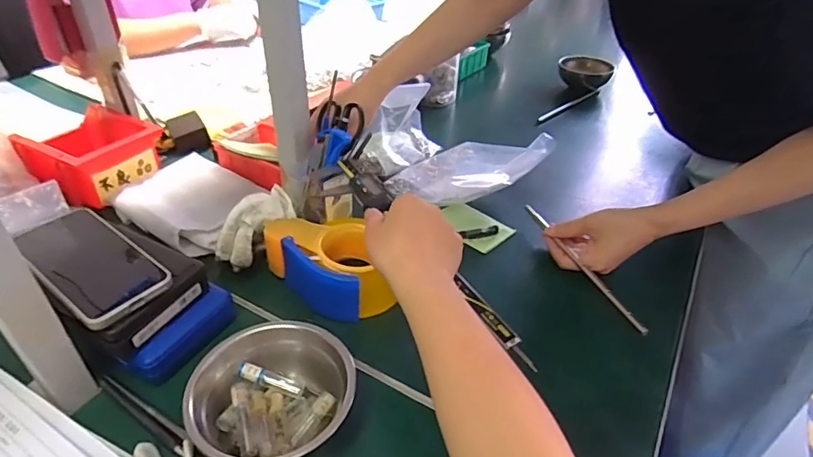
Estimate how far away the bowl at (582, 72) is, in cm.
99.3
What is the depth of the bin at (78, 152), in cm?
69.4
